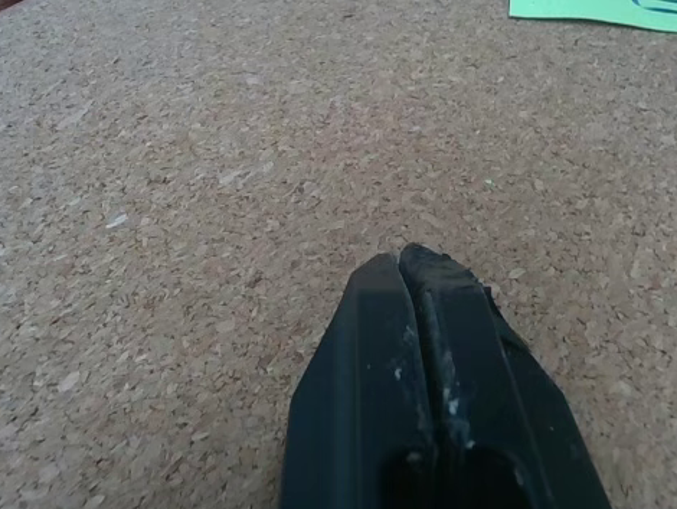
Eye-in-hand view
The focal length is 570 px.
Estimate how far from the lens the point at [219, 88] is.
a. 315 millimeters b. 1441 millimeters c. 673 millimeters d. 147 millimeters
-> d.
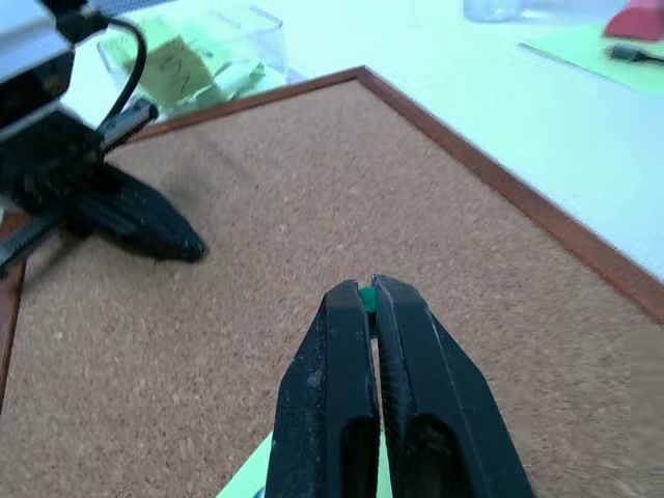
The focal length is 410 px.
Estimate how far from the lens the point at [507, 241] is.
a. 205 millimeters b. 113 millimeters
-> a.
